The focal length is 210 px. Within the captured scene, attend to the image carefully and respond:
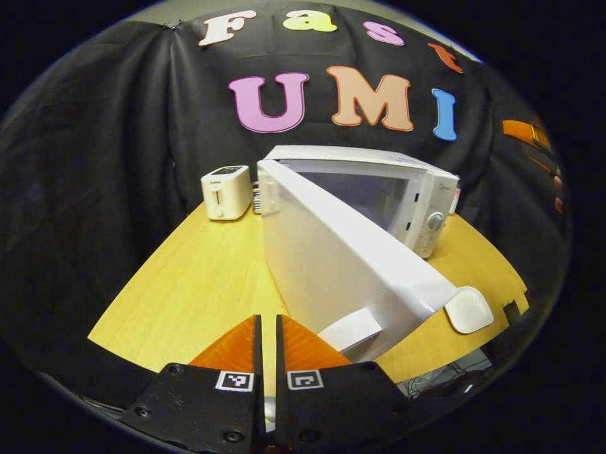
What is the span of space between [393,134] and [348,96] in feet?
0.784

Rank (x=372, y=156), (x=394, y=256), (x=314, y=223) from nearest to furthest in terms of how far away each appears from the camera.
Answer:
(x=394, y=256), (x=314, y=223), (x=372, y=156)

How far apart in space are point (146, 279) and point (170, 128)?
0.730 metres

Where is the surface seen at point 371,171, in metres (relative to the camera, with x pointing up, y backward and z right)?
(0.116, -0.355, 0.133)

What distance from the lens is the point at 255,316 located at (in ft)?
0.417

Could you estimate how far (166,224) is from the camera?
2.474 feet

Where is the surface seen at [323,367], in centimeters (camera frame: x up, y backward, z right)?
(-7.9, -7.8, 1.4)

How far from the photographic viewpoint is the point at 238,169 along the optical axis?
63.8 cm

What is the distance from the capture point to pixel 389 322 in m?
0.101

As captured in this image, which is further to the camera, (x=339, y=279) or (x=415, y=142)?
(x=415, y=142)

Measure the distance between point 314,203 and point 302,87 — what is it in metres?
0.703

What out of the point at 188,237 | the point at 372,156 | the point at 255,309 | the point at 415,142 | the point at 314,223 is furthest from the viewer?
the point at 415,142

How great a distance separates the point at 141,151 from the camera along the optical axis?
1.761 feet

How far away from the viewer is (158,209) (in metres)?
0.693

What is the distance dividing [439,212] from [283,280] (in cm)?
35.9

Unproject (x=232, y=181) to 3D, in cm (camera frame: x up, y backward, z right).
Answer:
(15.5, -55.2, -20.3)

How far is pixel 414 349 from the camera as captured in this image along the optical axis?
0.775ft

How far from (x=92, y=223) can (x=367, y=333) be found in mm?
677

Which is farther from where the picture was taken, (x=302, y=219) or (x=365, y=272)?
(x=302, y=219)

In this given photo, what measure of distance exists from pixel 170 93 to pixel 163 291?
0.903 metres

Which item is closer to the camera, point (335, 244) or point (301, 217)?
point (335, 244)

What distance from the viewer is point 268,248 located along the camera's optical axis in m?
0.376

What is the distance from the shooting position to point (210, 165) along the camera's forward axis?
0.758 meters
